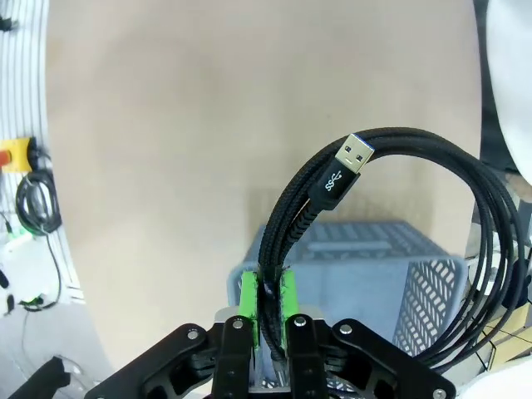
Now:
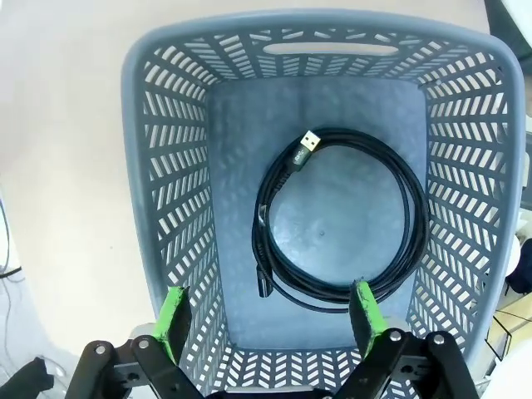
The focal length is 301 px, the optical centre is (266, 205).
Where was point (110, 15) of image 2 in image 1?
[169, 150]
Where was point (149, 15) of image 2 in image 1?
[206, 158]
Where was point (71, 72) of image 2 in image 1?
[138, 193]
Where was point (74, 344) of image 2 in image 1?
hidden
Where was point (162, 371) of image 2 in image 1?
on the gripper
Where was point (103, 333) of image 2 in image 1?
hidden
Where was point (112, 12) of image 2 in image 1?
[171, 148]
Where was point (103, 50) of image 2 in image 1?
[167, 181]
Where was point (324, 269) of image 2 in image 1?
hidden
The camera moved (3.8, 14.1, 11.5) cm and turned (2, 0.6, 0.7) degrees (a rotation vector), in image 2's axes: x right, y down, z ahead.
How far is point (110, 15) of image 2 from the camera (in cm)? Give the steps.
Same point in image 1: (169, 150)
Lens distortion: too large to triangulate
Depth ~ 23.4 cm
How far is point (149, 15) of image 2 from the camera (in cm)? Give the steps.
Same point in image 1: (206, 158)
Lens distortion: too large to triangulate
Depth ~ 23.4 cm
